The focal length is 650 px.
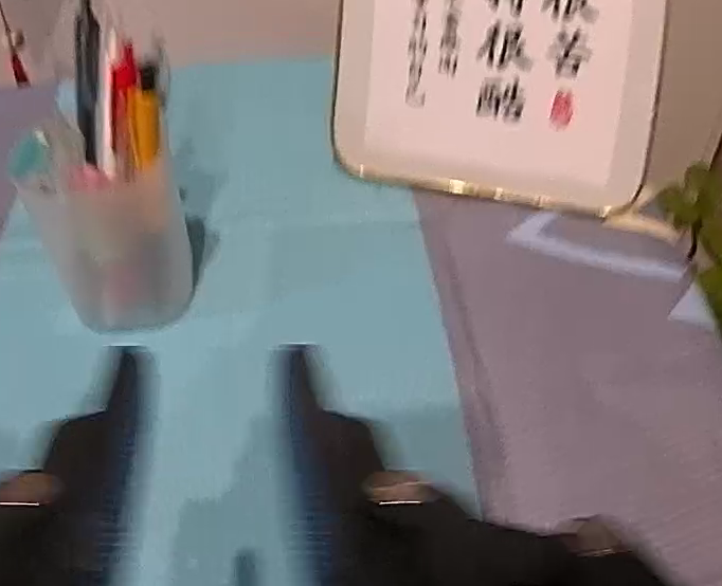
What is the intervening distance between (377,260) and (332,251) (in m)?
0.025

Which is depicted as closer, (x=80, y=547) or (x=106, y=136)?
(x=80, y=547)

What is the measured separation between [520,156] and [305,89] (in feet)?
0.579

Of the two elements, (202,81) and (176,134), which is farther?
(202,81)

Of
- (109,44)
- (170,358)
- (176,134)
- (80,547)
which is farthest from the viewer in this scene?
(176,134)

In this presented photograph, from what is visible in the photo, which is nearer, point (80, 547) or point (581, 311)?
point (80, 547)

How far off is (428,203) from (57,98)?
0.991ft

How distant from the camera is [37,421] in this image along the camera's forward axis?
0.913ft

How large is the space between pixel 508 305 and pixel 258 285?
13.1cm

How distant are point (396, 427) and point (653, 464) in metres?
0.123

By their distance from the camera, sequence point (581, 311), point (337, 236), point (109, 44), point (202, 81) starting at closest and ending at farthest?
point (109, 44)
point (581, 311)
point (337, 236)
point (202, 81)

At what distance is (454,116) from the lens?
0.365 meters

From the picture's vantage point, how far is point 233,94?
45.4 centimetres

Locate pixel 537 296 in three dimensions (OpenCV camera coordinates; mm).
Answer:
(93, 4, 335)

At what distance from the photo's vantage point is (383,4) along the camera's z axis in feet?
1.137

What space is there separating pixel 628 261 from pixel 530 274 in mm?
61

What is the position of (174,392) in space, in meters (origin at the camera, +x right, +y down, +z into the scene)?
(-0.086, 0.048, 0.295)

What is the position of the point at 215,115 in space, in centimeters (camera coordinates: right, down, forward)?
(-10.1, -12.4, 43.6)

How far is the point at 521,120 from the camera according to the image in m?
0.358

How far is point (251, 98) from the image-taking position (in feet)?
1.474

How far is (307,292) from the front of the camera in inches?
13.25

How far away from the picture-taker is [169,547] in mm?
246

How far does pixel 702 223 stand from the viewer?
0.610 metres
